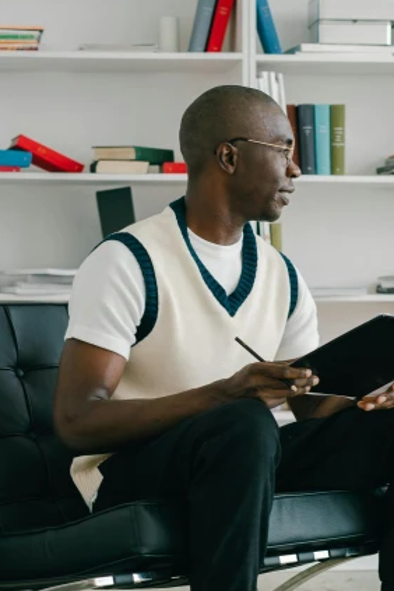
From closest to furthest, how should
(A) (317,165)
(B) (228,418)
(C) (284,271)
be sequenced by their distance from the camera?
(B) (228,418)
(C) (284,271)
(A) (317,165)

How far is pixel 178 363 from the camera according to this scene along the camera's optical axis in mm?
2248

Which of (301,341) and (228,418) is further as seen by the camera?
(301,341)

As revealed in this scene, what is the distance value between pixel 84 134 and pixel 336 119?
31.1 inches

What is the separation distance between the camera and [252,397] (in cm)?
204

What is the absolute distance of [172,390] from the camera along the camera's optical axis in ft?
7.40

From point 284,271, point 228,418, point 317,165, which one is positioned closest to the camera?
point 228,418

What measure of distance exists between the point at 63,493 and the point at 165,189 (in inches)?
73.5

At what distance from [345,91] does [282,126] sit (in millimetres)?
1918

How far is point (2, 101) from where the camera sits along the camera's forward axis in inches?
164

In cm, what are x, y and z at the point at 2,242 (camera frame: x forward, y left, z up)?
(416, 60, 16)

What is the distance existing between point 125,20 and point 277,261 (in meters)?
1.93

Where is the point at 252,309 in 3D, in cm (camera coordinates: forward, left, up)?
(237, -10, -2)

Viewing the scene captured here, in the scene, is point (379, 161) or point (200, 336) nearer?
point (200, 336)

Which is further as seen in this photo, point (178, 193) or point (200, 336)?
point (178, 193)

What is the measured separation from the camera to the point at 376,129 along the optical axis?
13.9 feet

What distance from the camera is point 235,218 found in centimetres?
239

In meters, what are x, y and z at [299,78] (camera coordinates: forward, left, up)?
(4.21, -0.32, 0.68)

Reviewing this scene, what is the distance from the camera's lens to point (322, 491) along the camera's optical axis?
7.20 feet

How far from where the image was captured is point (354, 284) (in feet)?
13.9

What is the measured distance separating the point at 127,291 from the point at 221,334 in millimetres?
199

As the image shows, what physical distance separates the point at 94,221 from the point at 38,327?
163 cm

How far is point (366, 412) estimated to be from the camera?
2216 mm
